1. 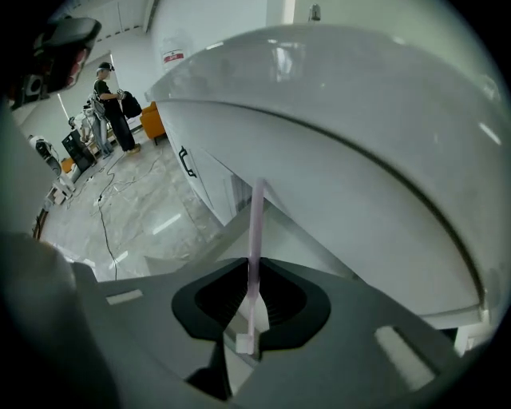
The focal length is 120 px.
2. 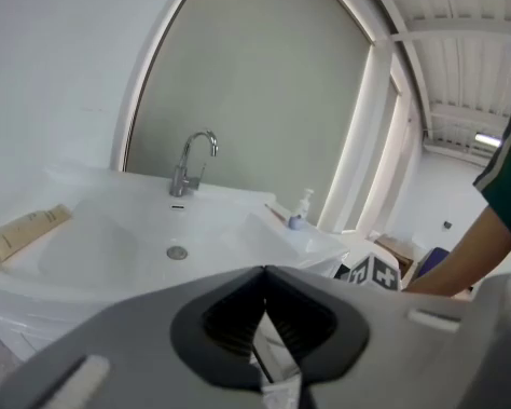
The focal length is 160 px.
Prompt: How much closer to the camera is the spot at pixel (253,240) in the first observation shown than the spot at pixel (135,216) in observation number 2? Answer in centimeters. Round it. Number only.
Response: 35

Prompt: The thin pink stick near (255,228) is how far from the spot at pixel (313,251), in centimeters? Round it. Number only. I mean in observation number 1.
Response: 17

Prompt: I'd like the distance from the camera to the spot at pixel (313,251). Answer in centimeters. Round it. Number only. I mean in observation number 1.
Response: 21

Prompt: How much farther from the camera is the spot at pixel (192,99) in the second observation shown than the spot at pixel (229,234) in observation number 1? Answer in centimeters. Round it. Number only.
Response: 41

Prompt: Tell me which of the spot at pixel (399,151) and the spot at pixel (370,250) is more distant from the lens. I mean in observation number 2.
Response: spot at pixel (399,151)

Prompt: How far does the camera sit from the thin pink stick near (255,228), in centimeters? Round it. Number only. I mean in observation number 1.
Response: 11

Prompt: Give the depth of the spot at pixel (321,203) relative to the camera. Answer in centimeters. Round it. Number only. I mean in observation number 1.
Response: 8

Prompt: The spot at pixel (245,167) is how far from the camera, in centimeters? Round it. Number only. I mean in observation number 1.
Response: 13

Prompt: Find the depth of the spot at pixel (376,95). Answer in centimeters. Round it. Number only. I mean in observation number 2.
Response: 107

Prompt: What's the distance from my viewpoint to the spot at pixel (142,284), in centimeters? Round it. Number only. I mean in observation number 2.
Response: 34

